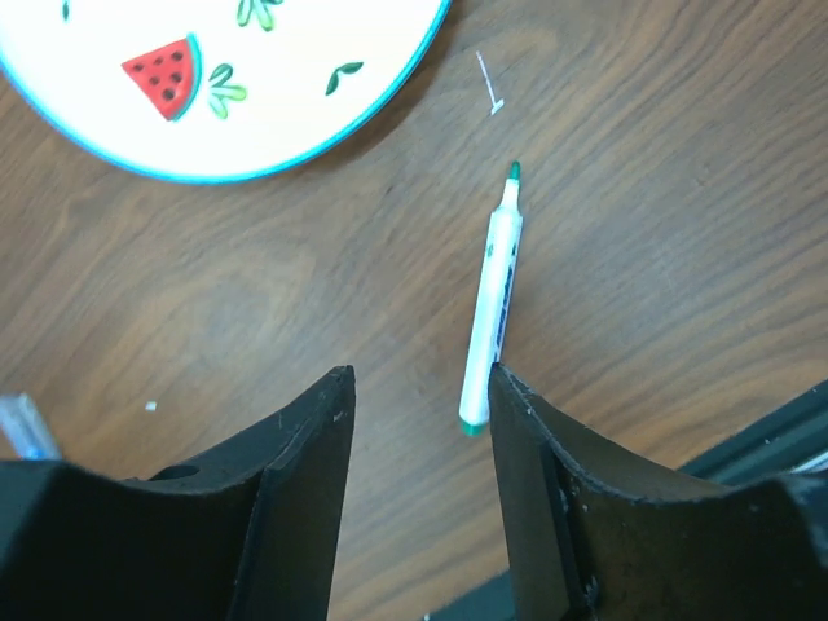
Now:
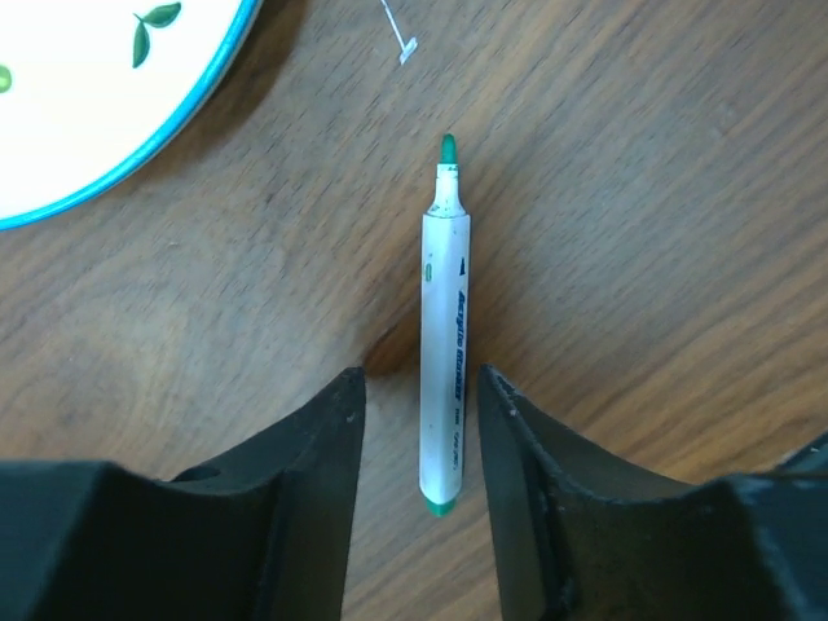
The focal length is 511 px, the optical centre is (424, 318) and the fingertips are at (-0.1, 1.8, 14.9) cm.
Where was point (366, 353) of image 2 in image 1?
[437, 306]
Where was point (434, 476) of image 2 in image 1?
[472, 403]
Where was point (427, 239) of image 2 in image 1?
[492, 228]
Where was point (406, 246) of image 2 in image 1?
[477, 233]
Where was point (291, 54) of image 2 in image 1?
[422, 100]
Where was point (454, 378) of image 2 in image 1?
[497, 329]
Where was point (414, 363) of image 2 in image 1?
[470, 316]
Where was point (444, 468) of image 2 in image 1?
[481, 397]
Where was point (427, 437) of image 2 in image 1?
[471, 373]
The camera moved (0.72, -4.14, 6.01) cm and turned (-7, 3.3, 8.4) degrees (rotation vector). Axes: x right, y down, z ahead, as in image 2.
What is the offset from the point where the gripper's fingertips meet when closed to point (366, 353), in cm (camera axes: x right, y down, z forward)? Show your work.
Match in image 1: (437, 306)
Lens distortion: small
Without the rotation = (437, 306) rotated by (7, -3.3, -8.4) degrees = (401, 244)
Shift in y = 244 − 353 = -109 px
Pixels from centre = 244 − 318 = -74 px
Depth = (focal length × move down − pixels from centre × move ahead) ÷ shift = (511 × (-4.14) − (-74) × 6.01) ÷ (-109) = (-2115.54 − (-444.74)) ÷ (-109) = -1670.8 ÷ (-109) = 15.3 cm
Right of the camera = (x − centre x) × depth ÷ focal length = (366 − 424) × 15.3 ÷ 511 = -1.7 cm
Down from the camera = (y − centre y) × depth ÷ focal length = (353 − 318) × 15.3 ÷ 511 = 1.0 cm
From the fingertips = (right, down, depth) − fingertips = (-1.7, 1.0, 15.3) − (-0.1, 1.8, 14.9) = (-1.6, -0.8, 0.4) cm
Would closing now pinch that exact spot? maybe
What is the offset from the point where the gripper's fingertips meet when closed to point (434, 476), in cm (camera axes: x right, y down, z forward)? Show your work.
Match in image 1: (472, 403)
Lens distortion: small
Without the rotation = (472, 403) rotated by (7, -3.3, -8.4) degrees = (449, 334)
Shift in y = 334 − 476 = -142 px
Pixels from centre = 334 − 318 = 16 px
Depth = (focal length × move down − pixels from centre × move ahead) ÷ shift = (511 × (-4.14) − 16 × 6.01) ÷ (-142) = (-2115.54 − 96.16) ÷ (-142) = -2211.7 ÷ (-142) = 15.6 cm
Right of the camera = (x − centre x) × depth ÷ focal length = (434 − 424) × 15.6 ÷ 511 = 0.3 cm
Down from the camera = (y − centre y) × depth ÷ focal length = (476 − 318) × 15.6 ÷ 511 = 4.8 cm
From the fingertips = (right, down, depth) − fingertips = (0.3, 4.8, 15.6) − (-0.1, 1.8, 14.9) = (0.4, 3.0, 0.7) cm
Would closing now pinch that exact spot? no
